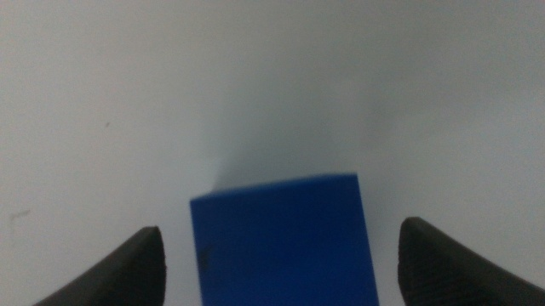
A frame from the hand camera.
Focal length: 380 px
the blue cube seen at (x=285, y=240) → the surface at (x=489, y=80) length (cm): 12
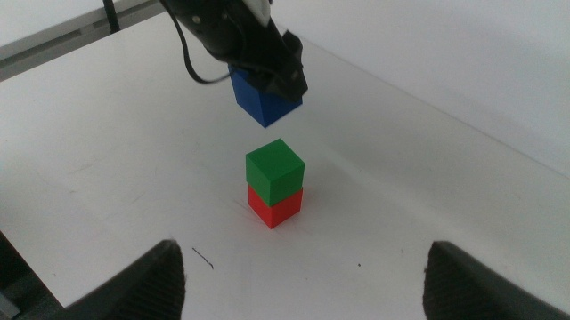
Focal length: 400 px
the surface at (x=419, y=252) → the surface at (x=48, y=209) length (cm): 47
